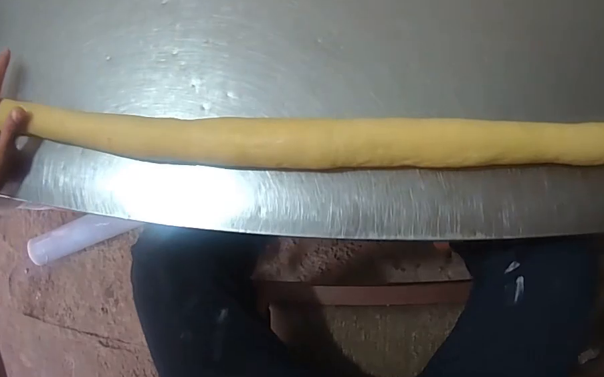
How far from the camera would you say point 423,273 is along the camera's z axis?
1091 millimetres

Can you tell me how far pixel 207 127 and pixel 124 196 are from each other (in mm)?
116

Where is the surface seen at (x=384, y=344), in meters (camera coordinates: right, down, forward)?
(0.119, 0.249, 0.606)

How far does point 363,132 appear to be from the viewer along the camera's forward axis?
330mm

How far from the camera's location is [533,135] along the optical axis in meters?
0.32

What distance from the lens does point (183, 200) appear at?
0.37 m

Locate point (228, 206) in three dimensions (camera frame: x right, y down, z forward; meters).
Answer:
(-0.066, 0.017, 0.364)

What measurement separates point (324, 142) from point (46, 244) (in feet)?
3.67

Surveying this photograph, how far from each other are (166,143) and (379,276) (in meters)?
0.85

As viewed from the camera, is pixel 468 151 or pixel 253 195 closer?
pixel 468 151

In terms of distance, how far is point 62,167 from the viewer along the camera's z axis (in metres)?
0.38

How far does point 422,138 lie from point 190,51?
0.24 metres

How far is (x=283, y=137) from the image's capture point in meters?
0.33

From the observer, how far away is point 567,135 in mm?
313

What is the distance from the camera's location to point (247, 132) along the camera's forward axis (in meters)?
0.34

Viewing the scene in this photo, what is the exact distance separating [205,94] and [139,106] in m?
0.07

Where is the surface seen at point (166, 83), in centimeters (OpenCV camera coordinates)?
(-13.9, -9.9, 38.9)

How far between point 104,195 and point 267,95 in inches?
7.51

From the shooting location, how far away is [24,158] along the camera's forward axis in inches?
15.32
